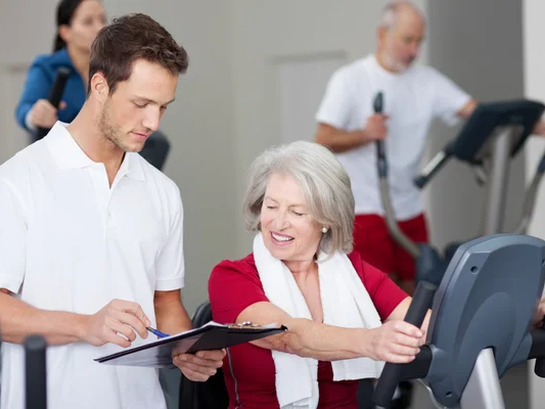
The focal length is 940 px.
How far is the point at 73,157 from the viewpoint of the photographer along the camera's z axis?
199 cm

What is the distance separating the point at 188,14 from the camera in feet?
18.6

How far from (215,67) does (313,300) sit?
13.1 feet

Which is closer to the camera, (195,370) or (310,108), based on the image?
(195,370)

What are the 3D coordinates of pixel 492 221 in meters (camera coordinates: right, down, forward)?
(0.92, 0.07, 3.97)

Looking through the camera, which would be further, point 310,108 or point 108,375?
point 310,108

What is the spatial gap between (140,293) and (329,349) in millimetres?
439

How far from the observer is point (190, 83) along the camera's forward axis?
18.7ft

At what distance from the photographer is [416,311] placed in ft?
5.33

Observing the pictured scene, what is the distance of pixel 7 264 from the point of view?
6.12ft

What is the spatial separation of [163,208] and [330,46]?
401cm

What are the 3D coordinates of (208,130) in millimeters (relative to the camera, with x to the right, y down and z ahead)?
(-401, -462, 5884)

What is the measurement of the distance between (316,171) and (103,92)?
507 mm

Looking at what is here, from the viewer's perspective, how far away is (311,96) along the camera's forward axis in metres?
6.16

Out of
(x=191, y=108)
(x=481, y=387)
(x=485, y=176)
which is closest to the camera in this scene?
(x=481, y=387)

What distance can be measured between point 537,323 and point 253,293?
609 millimetres

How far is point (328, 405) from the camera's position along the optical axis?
2162mm

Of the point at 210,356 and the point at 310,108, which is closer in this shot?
the point at 210,356

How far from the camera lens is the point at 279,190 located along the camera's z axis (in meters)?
2.15

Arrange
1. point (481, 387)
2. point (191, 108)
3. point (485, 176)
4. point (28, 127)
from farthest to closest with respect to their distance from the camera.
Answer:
point (191, 108), point (485, 176), point (28, 127), point (481, 387)

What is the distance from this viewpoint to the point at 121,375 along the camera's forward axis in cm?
204

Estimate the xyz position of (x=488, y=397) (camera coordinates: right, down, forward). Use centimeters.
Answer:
(40, 36, 175)

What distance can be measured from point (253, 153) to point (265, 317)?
4.30m
